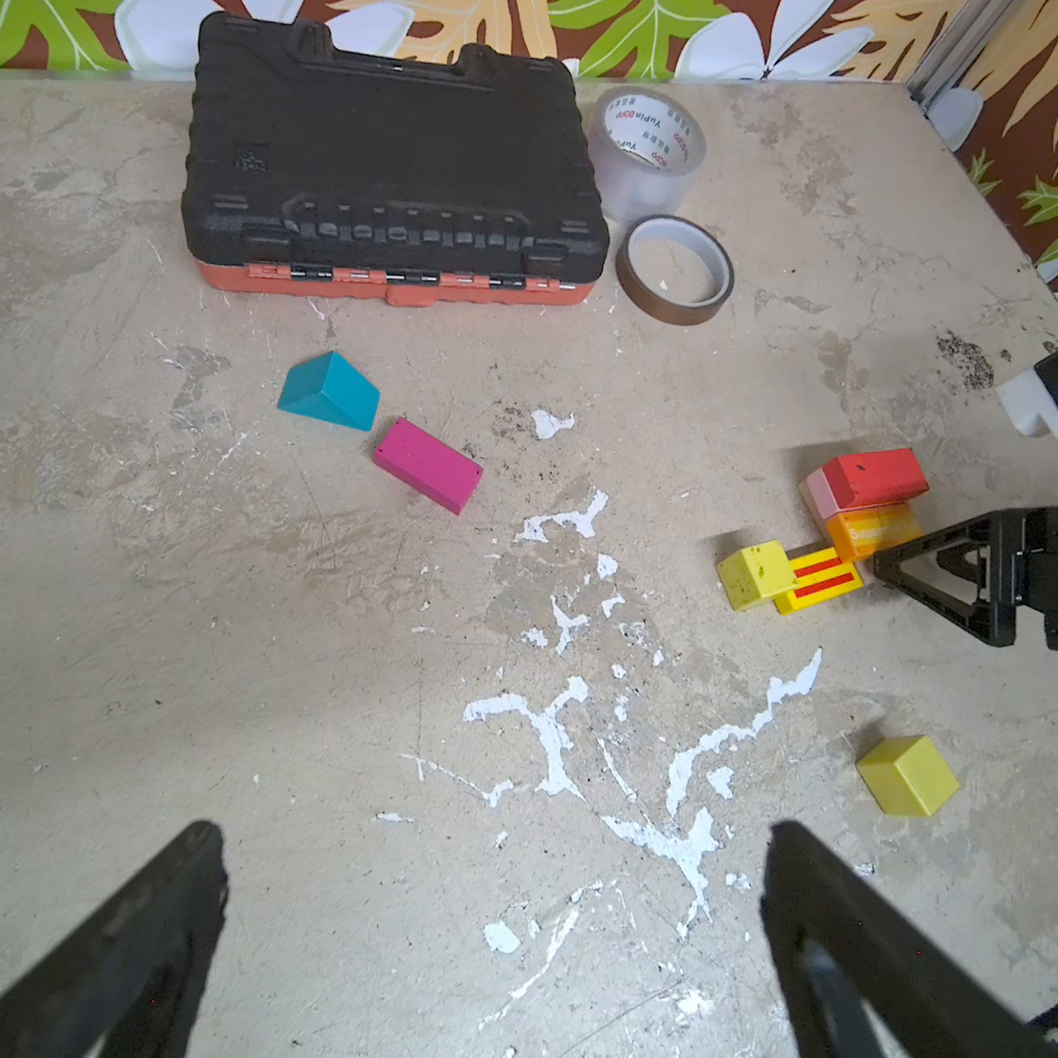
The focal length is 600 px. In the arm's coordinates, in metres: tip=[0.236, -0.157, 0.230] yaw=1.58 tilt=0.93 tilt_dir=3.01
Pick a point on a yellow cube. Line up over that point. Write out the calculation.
Yellow cube: at (907, 773)
Spot straight below the gripper: (402, 844)
Gap right in the picture ≈ 0.272 m
Gap up in the picture ≈ 0.030 m
Picture right, in the arm's axes = (cos(yaw), sin(yaw)) = (cos(1.58), sin(1.58)) = (-0.009, 1.000)
Picture up, in the arm's axes = (-sin(yaw), cos(yaw)) = (-1.000, -0.009)
Move = gap right × picture right + gap up × picture up = 0.272 × (-0.009, 1.000) + 0.030 × (-1.000, -0.009) = (-0.032, 0.272) m
Target = tip + move = (0.236, -0.157) + (-0.032, 0.272) = (0.204, 0.115) m
Length of the move = √((-0.032)² + 0.272²) = 0.274 m
Lined up already (within 0.02 m)? 0.274 ≥ 0.02, so no
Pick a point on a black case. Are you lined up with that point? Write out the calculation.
Black case: at (354, 160)
Spot straight below the gripper: (402, 844)
Gap right in the picture ≈ -0.056 m
Gap up in the picture ≈ 0.361 m
Picture right, in the arm's axes = (cos(yaw), sin(yaw)) = (cos(1.58), sin(1.58)) = (-0.009, 1.000)
Picture up, in the arm's axes = (-sin(yaw), cos(yaw)) = (-1.000, -0.009)
Move = gap right × picture right + gap up × picture up = -0.056 × (-0.009, 1.000) + 0.361 × (-1.000, -0.009) = (-0.360, -0.059) m
Target = tip + move = (0.236, -0.157) + (-0.360, -0.059) = (-0.124, -0.216) m
Length of the move = √((-0.360)² + (-0.059)²) = 0.365 m
Lined up (within 0.02 m)? 0.365 ≥ 0.02, so no
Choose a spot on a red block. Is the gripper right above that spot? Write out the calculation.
Red block: at (872, 479)
Spot straight below the gripper: (402, 844)
Gap right in the picture ≈ 0.280 m
Gap up in the picture ≈ 0.190 m
Picture right, in the arm's axes = (cos(yaw), sin(yaw)) = (cos(1.58), sin(1.58)) = (-0.009, 1.000)
Picture up, in the arm's axes = (-sin(yaw), cos(yaw)) = (-1.000, -0.009)
Move = gap right × picture right + gap up × picture up = 0.280 × (-0.009, 1.000) + 0.190 × (-1.000, -0.009) = (-0.193, 0.278) m
Target = tip + move = (0.236, -0.157) + (-0.193, 0.278) = (0.043, 0.121) m
Length of the move = √((-0.193)² + 0.278²) = 0.338 m
Lined up (within 0.02 m)? 0.338 ≥ 0.02, so no
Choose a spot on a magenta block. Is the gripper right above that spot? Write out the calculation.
Magenta block: at (413, 457)
Spot straight below the gripper: (402, 844)
Gap right in the picture ≈ -0.006 m
Gap up in the picture ≈ 0.193 m
Picture right, in the arm's axes = (cos(yaw), sin(yaw)) = (cos(1.58), sin(1.58)) = (-0.009, 1.000)
Picture up, in the arm's axes = (-sin(yaw), cos(yaw)) = (-1.000, -0.009)
Move = gap right × picture right + gap up × picture up = -0.006 × (-0.009, 1.000) + 0.193 × (-1.000, -0.009) = (-0.193, -0.008) m
Target = tip + move = (0.236, -0.157) + (-0.193, -0.008) = (0.043, -0.165) m
Length of the move = √((-0.193)² + (-0.008)²) = 0.193 m
Lined up (within 0.02 m)? 0.193 ≥ 0.02, so no
